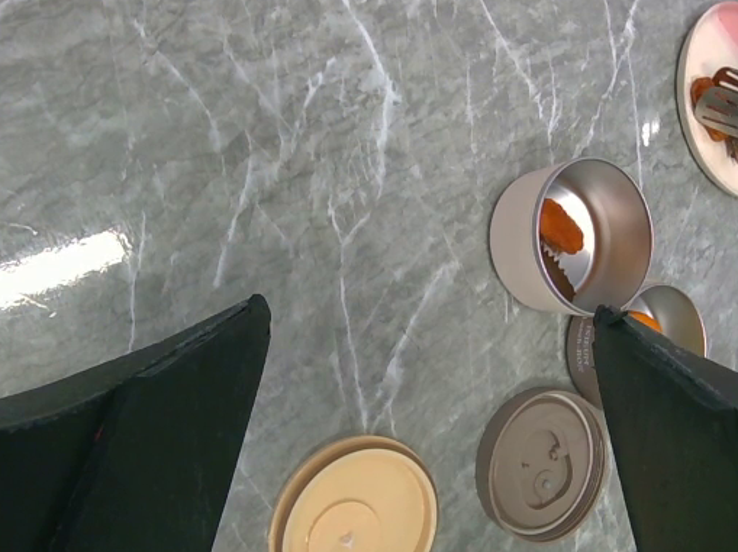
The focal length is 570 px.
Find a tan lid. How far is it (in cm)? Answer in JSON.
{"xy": [355, 516], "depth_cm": 36.3}
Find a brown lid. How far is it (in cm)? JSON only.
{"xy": [542, 446], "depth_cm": 44.6}
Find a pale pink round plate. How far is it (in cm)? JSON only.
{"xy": [732, 35], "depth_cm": 59.8}
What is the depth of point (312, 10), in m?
0.38
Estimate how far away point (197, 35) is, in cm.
33.8
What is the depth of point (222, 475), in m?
0.12
